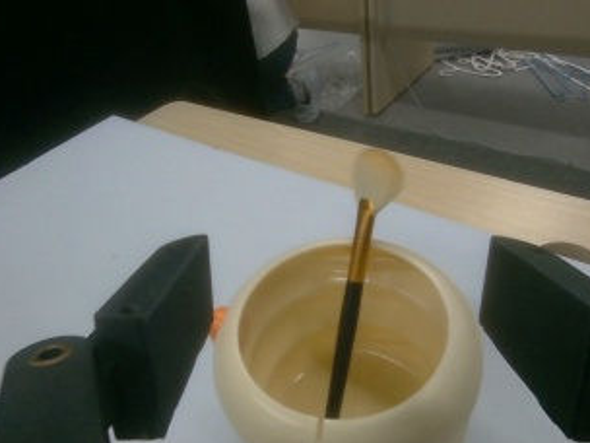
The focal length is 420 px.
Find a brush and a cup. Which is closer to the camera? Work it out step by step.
Brush: at (379, 173), depth ≈ 17.1 cm
Cup: at (400, 321), depth ≈ 21.4 cm
Compare the depths: 17.1 < 21.4
Closer: brush
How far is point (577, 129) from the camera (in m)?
1.598
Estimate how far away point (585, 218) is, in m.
0.346
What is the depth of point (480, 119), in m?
1.729
